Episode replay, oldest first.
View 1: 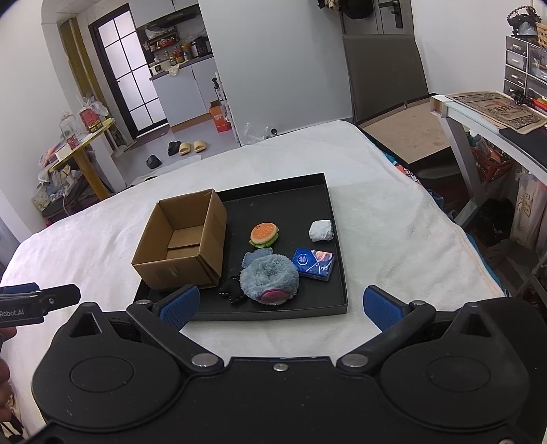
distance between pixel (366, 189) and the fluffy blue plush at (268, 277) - 32 cm.
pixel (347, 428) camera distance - 4 cm.
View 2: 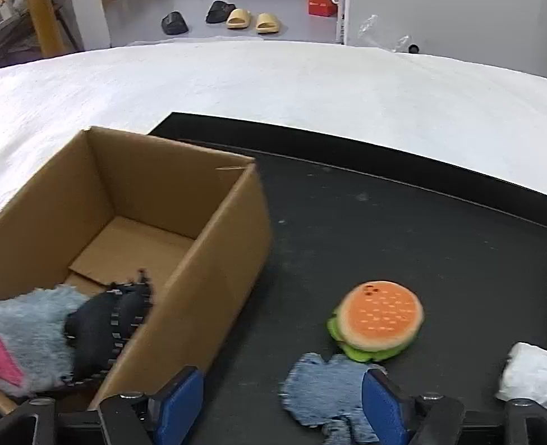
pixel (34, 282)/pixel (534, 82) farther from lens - Pixel (534, 82).
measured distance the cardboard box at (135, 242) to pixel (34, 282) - 9 cm.
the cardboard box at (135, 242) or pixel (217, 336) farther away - The cardboard box at (135, 242).
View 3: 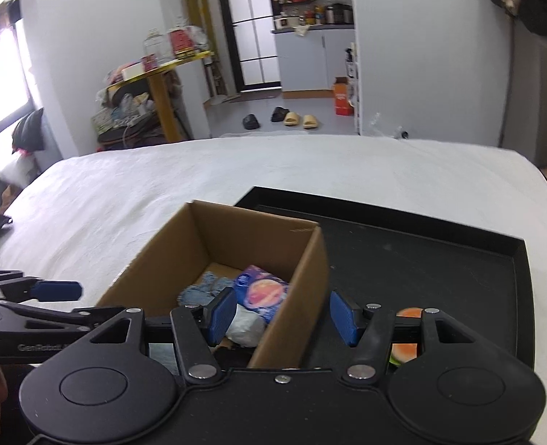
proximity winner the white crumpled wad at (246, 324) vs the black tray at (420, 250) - The white crumpled wad.
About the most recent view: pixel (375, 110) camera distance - 135 cm.
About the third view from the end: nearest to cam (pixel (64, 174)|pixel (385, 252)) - Pixel (385, 252).
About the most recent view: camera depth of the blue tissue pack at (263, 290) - 27 cm.
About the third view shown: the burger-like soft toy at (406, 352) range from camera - 19 cm.
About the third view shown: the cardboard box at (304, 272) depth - 21 cm.
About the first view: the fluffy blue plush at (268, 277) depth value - 42 cm.
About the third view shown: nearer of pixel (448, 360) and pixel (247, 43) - Pixel (448, 360).
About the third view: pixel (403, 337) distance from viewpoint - 8 cm.
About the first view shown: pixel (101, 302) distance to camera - 50 cm.
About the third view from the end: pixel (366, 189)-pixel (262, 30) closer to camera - Pixel (366, 189).
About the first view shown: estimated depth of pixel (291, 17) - 126 cm.
